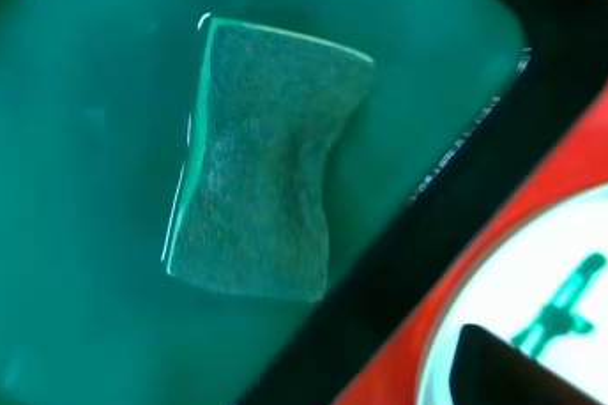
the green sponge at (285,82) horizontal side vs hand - Right
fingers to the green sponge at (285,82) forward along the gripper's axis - 13 centimetres
